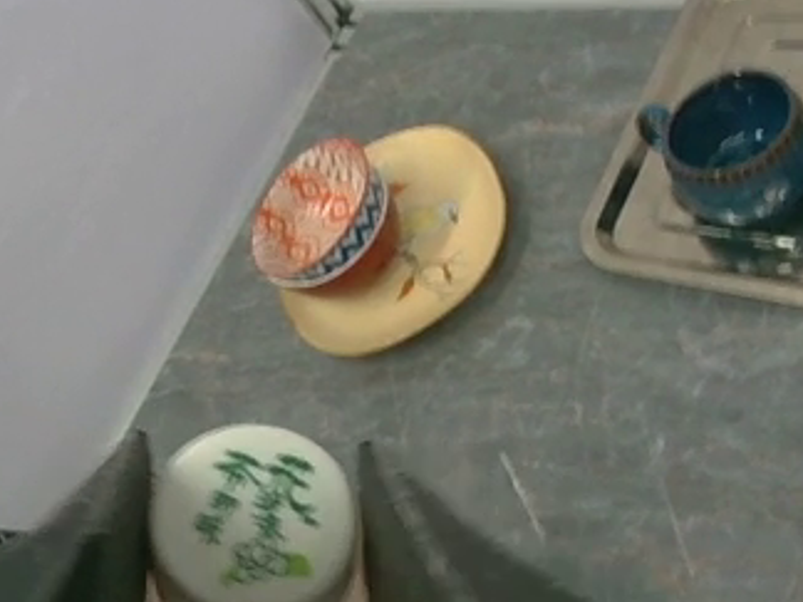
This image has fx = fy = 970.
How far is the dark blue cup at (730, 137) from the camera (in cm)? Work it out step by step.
Real span ~ 9.2 cm
Edge pixels: (707, 83), (765, 221)
Span in the image = sqrt((765 - 707)**2 + (221 - 83)**2) = 150 px
Depth = focal length * real span / span in the image = 970 * 9.2 / 150 = 59.5 cm
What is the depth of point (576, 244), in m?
0.676
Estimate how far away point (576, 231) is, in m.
0.681
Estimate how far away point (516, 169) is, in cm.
74.1
